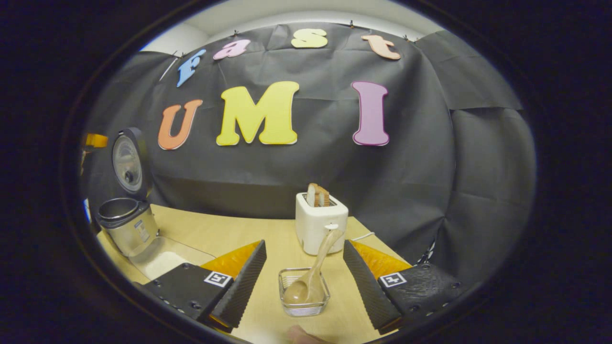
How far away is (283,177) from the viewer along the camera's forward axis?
1.904 ft

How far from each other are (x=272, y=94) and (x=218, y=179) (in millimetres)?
449

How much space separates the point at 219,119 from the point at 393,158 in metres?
0.737

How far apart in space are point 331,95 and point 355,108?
0.357 ft

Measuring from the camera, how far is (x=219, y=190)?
1.992 ft

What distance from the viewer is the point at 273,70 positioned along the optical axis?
0.505 meters

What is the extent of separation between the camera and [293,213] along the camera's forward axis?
24.96 inches

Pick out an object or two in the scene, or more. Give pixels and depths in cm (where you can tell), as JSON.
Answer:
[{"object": "light wooden spoon", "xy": [311, 273], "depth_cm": 20.3}, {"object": "white toaster", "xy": [320, 229], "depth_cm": 36.9}, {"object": "small clear glass holder", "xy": [304, 298]}, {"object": "tan table", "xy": [229, 234], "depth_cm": 48.7}]

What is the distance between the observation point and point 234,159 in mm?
576

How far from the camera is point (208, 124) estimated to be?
554 millimetres

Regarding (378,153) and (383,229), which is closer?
(378,153)

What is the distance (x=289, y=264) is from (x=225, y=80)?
886 mm

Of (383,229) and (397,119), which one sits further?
(383,229)

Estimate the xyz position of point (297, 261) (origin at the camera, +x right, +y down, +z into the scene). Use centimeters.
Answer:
(-1.4, 22.2, 37.0)

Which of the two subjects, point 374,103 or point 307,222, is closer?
point 307,222

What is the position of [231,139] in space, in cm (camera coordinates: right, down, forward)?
(-28.5, -21.4, 56.1)

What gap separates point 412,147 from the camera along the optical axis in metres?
0.506

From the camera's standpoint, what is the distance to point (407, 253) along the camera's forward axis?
1.764 feet
